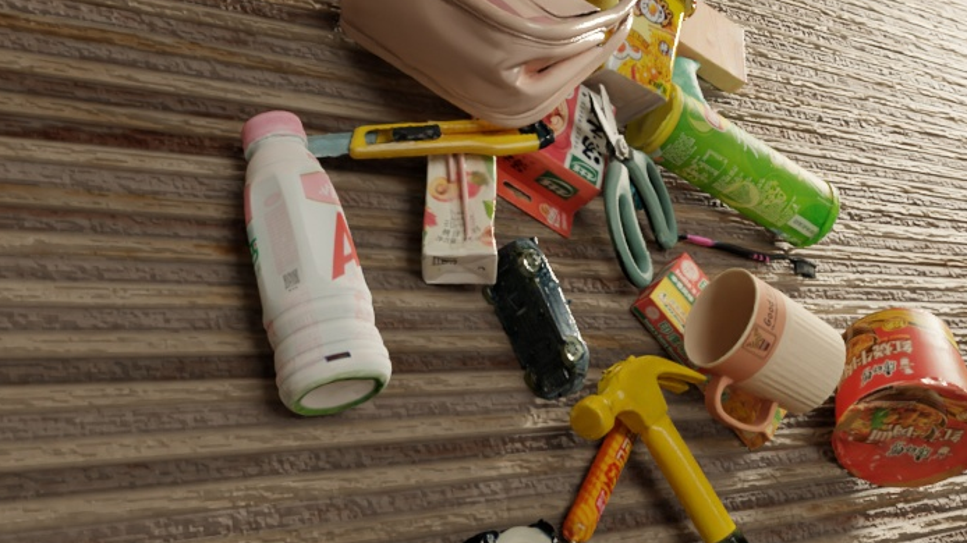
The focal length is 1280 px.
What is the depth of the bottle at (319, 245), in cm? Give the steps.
Edge pixels: (256, 115), (344, 410)
Real span across the view ≈ 19.4 cm
Apparent span = √((344 - 256)² + (410 - 115)²) = 308 px
Depth = focal length · real span / apparent span = 1280 · 19.4 / 308 = 80.6 cm
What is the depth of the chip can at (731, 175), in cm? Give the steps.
Edge pixels: (648, 113), (831, 230)
Real span across the view ≈ 20.2 cm
Apparent span = √((831 - 648)² + (230 - 113)²) = 217 px
Depth = focal length · real span / apparent span = 1280 · 20.2 / 217 = 119.2 cm
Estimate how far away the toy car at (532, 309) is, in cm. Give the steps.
Edge pixels: (503, 245), (571, 395)
Real span across the view ≈ 11.9 cm
Apparent span = √((571 - 503)² + (395 - 245)²) = 165 px
Depth = focal length · real span / apparent span = 1280 · 11.9 / 165 = 92.3 cm
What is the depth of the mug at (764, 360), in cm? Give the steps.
Edge pixels: (692, 304), (831, 396)
Real span across the view ≈ 13.2 cm
Apparent span = √((831 - 692)² + (396 - 304)²) = 167 px
Depth = focal length · real span / apparent span = 1280 · 13.2 / 167 = 101.2 cm
